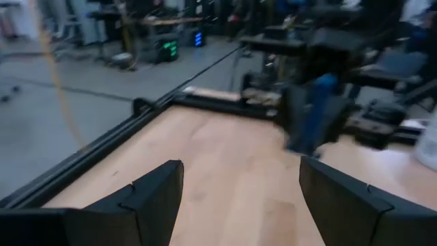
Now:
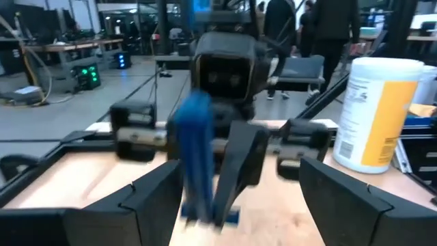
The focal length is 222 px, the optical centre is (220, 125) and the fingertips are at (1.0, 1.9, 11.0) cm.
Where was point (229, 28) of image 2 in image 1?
[337, 23]
